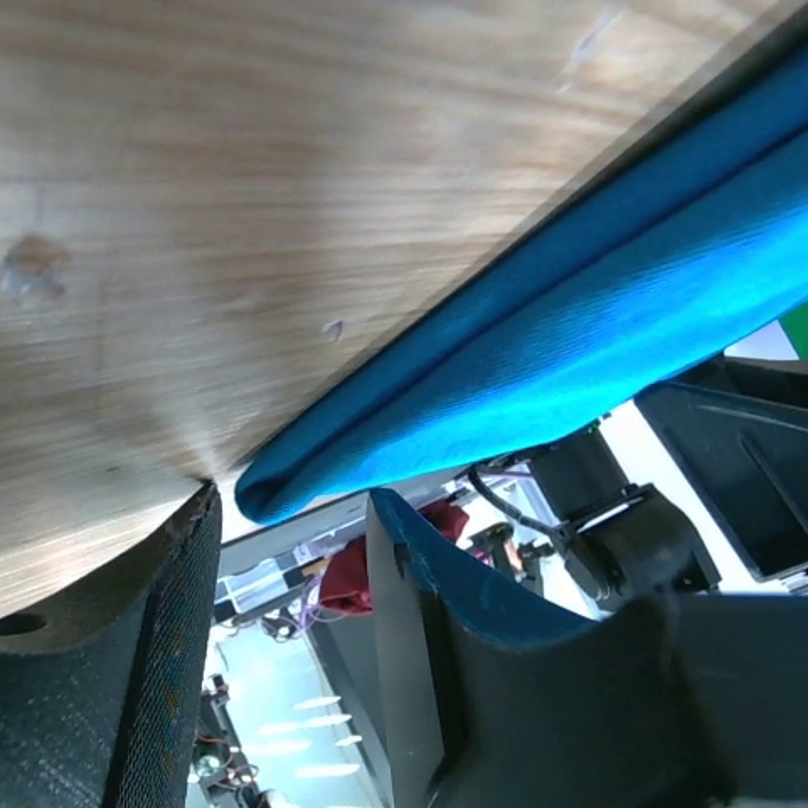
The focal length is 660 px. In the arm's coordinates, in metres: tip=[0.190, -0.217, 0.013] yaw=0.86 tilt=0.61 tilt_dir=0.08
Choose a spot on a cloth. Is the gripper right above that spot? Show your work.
Cloth: at (717, 234)
Where the gripper would land: (294, 488)
Error right in the image ~ 0.050 m
Error up in the image ~ 0.084 m
Image right, in the arm's axes = (cos(yaw), sin(yaw)) = (cos(0.86), sin(0.86)) = (0.652, 0.758)
Image up, in the arm's axes = (-sin(yaw), cos(yaw)) = (-0.758, 0.652)
Move = error right * image right + error up * image up = 0.050 * (0.652, 0.758) + 0.084 * (-0.758, 0.652) = (-0.031, 0.093) m
Target = tip + move = (0.190, -0.217) + (-0.031, 0.093) = (0.159, -0.124) m
Length of the move = sqrt((-0.031)**2 + 0.093**2) = 0.098 m
Lined up (within 0.02 m)? 0.098 >= 0.02, so no
